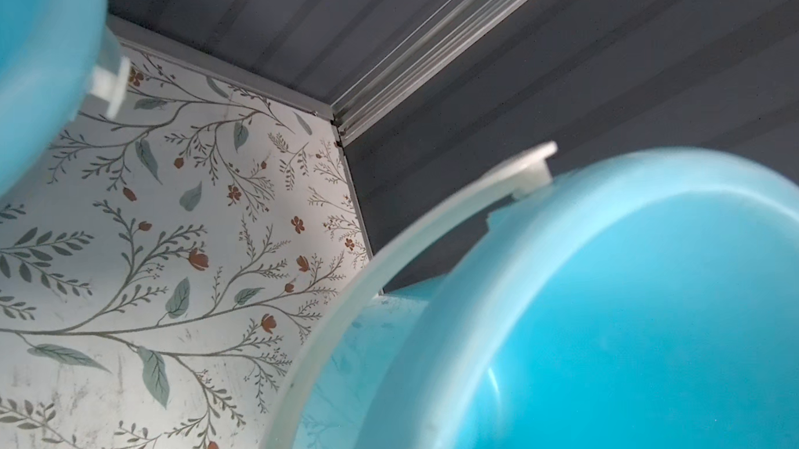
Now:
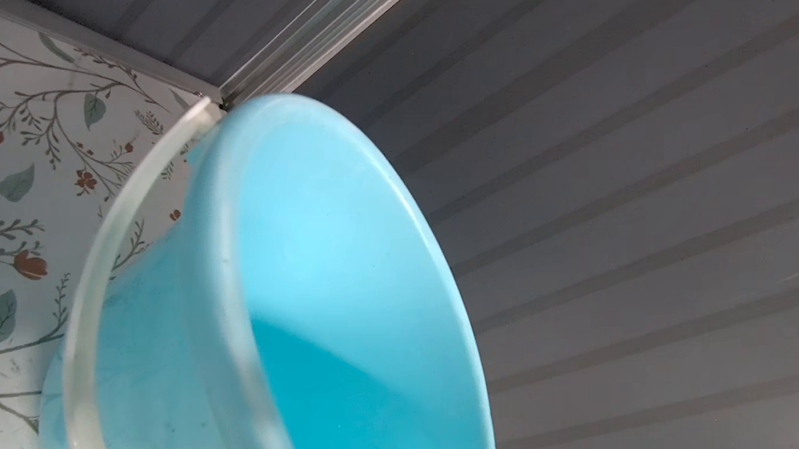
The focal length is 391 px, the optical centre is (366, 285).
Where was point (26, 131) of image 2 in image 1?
[197, 156]
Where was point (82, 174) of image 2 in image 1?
[231, 188]
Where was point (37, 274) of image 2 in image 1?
[202, 266]
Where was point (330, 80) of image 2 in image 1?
[431, 96]
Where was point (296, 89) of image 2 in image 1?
[399, 104]
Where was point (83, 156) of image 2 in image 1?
[232, 174]
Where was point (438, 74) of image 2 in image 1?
[538, 90]
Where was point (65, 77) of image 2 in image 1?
[222, 110]
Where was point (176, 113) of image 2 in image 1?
[298, 132]
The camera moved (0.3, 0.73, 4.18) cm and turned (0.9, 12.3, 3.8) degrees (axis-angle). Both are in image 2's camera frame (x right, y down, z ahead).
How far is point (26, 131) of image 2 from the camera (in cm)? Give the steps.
In image 1: (197, 156)
Lens distortion: small, but non-square pixels can throw off triangulation
Depth by eye ≈ 25.0 cm
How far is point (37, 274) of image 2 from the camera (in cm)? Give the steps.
In image 1: (202, 266)
Lens distortion: small
With the camera's turn undone = (202, 266) rotated by (-0.9, -12.3, -3.8) degrees = (91, 285)
Parallax in x = 91 − 37 = 54 px
Pixels from centre = 91 − 366 = -275 px
Depth = (focal length × move right − pixels from centre × move ahead) / parallax = (391 × 0.3 − (-275) × 4.18) / 54 = (117.3 − (-1149.5)) / 54 = 1266.8 / 54 = 23.5 cm
